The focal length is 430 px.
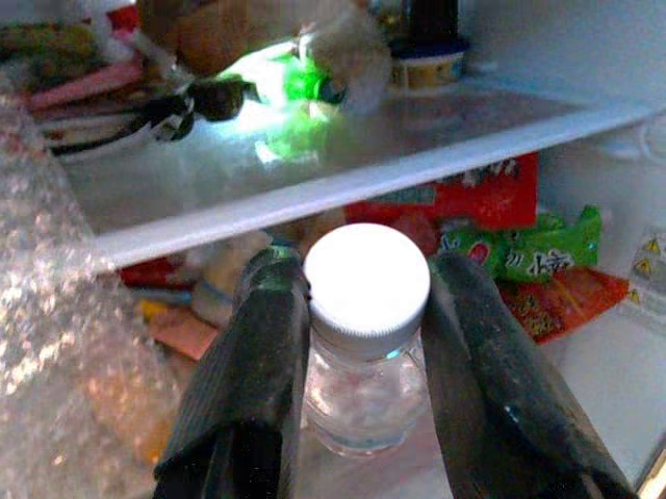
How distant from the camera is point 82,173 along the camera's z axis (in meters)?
0.39

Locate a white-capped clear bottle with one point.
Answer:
[366, 355]

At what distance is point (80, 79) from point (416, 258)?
0.43m

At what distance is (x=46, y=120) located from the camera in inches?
15.49

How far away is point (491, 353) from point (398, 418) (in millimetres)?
63

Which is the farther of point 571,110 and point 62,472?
point 571,110

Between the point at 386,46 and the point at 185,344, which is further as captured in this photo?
the point at 386,46

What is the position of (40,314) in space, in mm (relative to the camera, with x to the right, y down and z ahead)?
(-134, 31, 190)

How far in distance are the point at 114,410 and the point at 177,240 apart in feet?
0.33

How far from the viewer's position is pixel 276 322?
70 mm

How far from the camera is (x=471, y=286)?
3.15 inches

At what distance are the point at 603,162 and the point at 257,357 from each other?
18.46 inches

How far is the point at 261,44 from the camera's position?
1.528 feet

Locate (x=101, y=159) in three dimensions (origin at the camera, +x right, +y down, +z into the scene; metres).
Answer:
(-0.230, -0.086, 0.413)

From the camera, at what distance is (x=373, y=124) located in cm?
43.1

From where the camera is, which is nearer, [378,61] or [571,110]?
[571,110]

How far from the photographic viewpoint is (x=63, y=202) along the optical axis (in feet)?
0.65

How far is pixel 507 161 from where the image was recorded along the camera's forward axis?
0.40 meters
